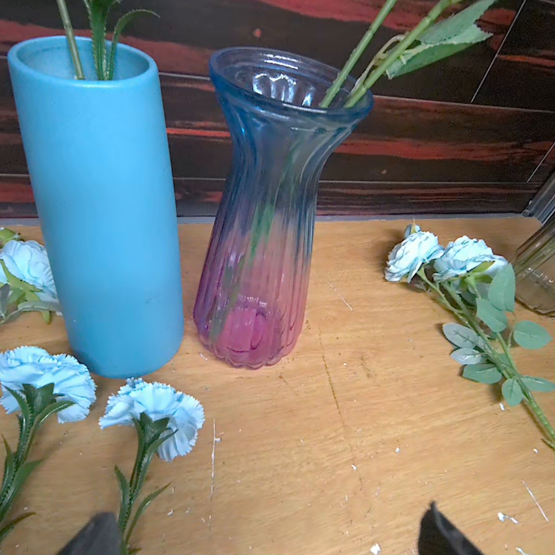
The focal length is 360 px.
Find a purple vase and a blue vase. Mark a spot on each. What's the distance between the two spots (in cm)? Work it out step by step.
Purple vase: pixel (270, 253), depth ≈ 26.1 cm
Blue vase: pixel (93, 133), depth ≈ 18.2 cm
Offset across the image ≈ 10.0 cm
Depth offset = 26.1 - 18.2 = 7.9 cm
Total distance = sqrt(offset across the image^2 + depth offset^2) = sqrt(10.0^2 + 7.9^2) = 12.7 cm
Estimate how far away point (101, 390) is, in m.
0.302
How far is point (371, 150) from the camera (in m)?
0.497
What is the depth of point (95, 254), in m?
0.226
